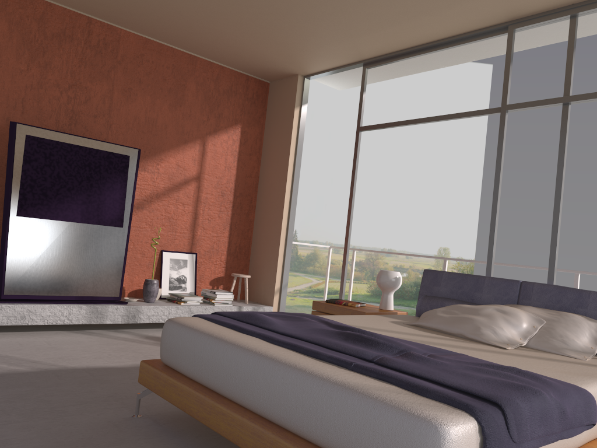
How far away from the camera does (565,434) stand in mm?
1974

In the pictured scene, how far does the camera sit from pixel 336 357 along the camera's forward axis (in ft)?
6.95

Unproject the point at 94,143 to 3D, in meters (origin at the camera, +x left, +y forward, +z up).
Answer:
(1.98, 5.01, 0.78)

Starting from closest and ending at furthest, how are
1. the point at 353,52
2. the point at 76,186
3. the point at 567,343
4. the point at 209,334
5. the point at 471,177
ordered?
the point at 209,334
the point at 567,343
the point at 76,186
the point at 353,52
the point at 471,177

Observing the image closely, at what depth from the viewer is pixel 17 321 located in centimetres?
445

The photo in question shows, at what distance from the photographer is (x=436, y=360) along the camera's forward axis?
7.21ft

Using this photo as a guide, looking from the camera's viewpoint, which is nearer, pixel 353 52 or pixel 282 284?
pixel 353 52

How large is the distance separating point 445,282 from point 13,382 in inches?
124

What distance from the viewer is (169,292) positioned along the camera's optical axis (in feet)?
19.4

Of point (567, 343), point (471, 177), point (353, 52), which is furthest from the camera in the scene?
point (471, 177)

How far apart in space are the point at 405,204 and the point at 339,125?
468 centimetres

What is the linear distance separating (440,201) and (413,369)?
22407 mm

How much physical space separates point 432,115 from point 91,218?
21012 mm

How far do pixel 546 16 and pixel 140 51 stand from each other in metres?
4.04

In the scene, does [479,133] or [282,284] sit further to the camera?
[479,133]

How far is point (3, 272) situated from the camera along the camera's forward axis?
14.6 feet

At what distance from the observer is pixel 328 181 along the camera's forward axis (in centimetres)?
2343

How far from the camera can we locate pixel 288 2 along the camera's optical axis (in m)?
4.55

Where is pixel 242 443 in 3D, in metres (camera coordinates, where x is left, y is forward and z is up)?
(0.23, 2.11, -0.89)

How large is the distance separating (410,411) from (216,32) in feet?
15.5

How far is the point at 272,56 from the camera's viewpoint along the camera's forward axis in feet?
19.4

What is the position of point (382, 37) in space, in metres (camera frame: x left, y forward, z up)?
(-0.83, 5.07, 1.83)

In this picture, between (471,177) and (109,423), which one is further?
(471,177)
